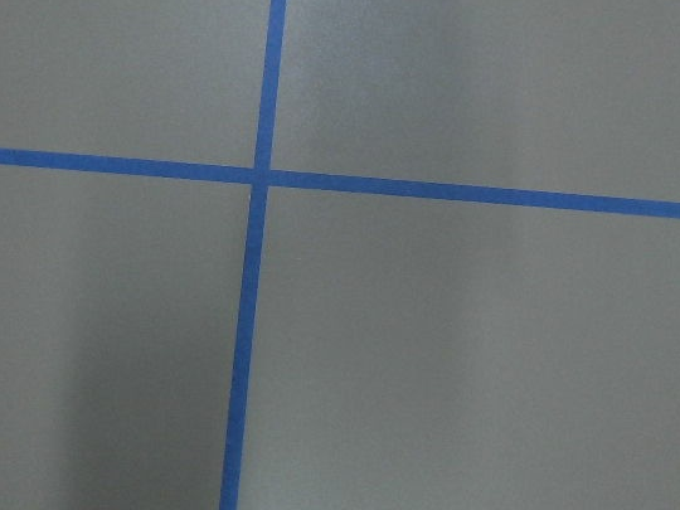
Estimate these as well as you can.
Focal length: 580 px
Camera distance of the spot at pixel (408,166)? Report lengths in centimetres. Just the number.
36.1

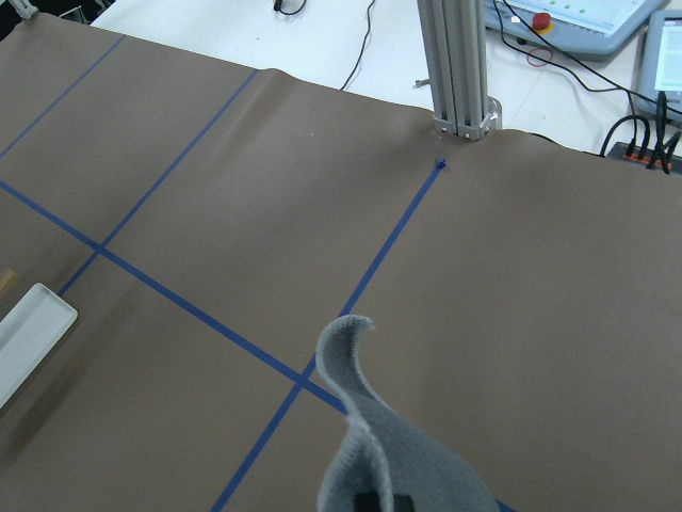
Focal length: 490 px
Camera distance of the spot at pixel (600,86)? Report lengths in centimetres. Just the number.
75.4

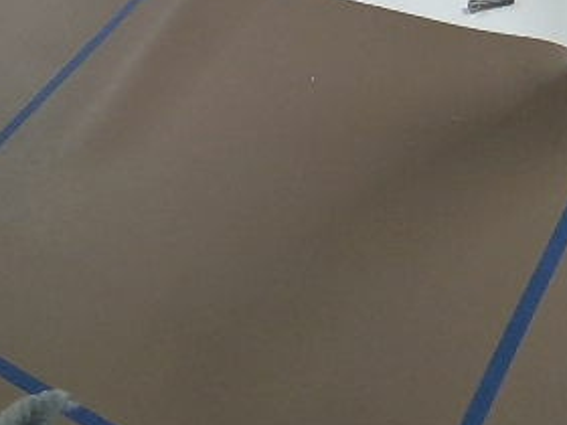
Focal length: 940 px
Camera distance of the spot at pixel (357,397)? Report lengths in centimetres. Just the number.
54.2

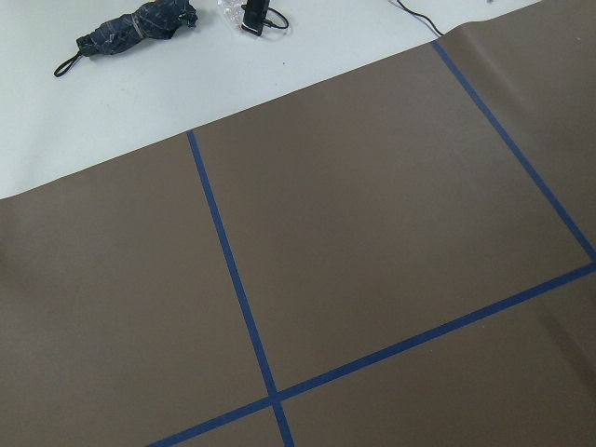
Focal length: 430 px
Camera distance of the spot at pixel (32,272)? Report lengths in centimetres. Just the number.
57.3

